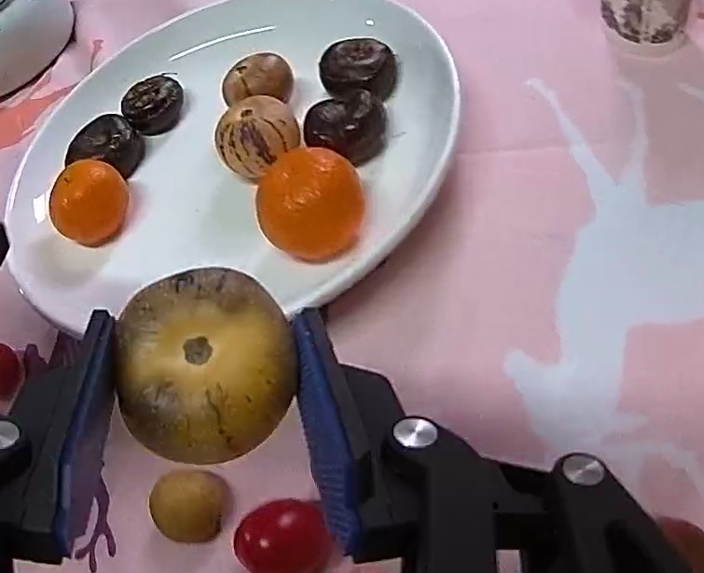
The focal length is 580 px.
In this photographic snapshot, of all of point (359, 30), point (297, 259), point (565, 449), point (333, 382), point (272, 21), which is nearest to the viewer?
point (333, 382)

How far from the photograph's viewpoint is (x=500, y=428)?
20.3cm

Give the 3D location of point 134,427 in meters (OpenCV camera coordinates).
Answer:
(-0.042, 0.030, 0.109)

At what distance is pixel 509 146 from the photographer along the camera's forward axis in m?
0.27

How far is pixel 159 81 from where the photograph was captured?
1.051ft

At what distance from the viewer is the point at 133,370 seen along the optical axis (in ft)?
0.35

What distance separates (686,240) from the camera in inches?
8.44

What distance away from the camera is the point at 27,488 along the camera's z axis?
0.227 feet

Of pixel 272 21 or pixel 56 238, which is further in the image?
pixel 272 21

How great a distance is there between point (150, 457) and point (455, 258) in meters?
0.15

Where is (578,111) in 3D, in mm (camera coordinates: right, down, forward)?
(117, -80, 264)

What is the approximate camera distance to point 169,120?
32.0 cm

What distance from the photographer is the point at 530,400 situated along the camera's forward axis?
20.6cm

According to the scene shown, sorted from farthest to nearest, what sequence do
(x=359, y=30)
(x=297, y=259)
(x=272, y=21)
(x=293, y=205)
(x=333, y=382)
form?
(x=272, y=21), (x=359, y=30), (x=297, y=259), (x=293, y=205), (x=333, y=382)

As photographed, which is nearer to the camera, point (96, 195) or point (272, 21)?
point (96, 195)

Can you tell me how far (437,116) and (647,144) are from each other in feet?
0.35

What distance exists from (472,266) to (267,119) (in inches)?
4.57

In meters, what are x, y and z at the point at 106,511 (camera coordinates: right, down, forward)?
(-0.095, 0.099, 0.212)

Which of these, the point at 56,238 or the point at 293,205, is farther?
the point at 56,238

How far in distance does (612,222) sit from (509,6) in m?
0.16

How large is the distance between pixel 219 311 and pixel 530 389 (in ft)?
0.46

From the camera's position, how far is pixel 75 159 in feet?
0.97

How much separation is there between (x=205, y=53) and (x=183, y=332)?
0.969 ft
